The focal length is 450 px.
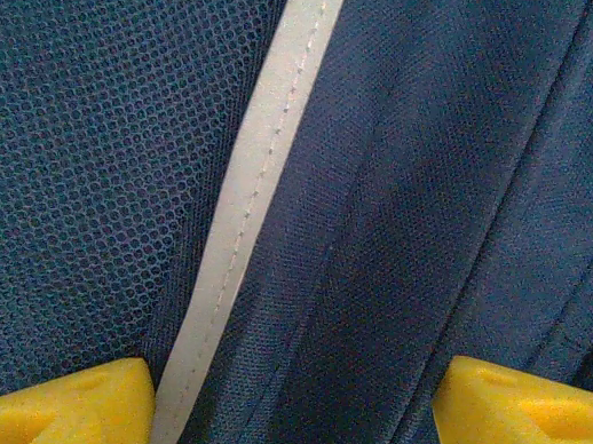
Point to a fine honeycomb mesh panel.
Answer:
[56,111]

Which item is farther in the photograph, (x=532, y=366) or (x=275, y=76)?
(x=532, y=366)

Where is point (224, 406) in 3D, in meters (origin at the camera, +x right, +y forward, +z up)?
(-0.015, 0.094, -0.039)

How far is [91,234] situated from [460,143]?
0.271 ft

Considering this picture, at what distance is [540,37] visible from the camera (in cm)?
10.1

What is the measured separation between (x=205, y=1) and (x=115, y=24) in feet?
0.06

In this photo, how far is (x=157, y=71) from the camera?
0.298 ft

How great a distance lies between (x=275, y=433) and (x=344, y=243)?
46mm

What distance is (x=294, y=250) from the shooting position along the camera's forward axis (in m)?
0.10

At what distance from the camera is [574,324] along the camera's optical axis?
11.7cm

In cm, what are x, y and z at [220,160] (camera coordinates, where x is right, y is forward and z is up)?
(-1.6, 9.3, 1.3)

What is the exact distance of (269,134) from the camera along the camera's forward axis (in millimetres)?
84

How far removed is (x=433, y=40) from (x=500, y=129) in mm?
25

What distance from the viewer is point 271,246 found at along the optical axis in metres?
0.09

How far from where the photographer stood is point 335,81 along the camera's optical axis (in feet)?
0.30

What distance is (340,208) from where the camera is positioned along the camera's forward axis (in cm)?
10.2
